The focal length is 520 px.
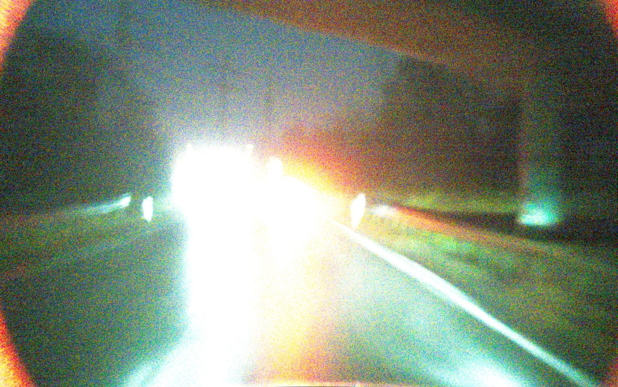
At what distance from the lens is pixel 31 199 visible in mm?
19105

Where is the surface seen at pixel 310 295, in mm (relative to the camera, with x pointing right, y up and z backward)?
(-59, -1449, -7520)

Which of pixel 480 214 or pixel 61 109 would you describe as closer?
pixel 480 214

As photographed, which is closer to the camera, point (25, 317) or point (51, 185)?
point (25, 317)

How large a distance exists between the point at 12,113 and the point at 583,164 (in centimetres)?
2553

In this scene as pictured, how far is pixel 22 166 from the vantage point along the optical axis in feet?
68.9

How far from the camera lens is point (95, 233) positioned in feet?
54.9

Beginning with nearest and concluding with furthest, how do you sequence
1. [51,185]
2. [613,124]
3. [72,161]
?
[51,185], [613,124], [72,161]

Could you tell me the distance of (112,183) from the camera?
98.2 ft

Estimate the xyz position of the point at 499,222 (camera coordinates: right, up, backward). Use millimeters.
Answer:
(7080, -1175, -19847)

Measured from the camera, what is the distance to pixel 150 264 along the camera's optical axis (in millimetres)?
10780

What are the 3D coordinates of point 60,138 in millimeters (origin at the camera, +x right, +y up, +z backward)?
(-12059, 2344, -24686)

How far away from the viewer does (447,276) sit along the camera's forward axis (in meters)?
9.69

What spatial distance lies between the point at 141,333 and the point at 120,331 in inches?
16.1

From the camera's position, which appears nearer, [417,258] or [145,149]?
[417,258]

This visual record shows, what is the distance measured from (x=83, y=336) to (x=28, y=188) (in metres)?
16.5

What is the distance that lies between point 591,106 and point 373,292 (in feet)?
47.8

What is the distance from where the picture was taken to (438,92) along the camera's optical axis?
104 feet

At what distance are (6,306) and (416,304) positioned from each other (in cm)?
548

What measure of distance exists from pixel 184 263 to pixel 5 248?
489 centimetres

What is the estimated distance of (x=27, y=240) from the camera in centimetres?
1398

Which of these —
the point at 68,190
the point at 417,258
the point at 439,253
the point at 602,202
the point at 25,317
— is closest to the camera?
the point at 25,317

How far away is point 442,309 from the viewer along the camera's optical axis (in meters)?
6.82
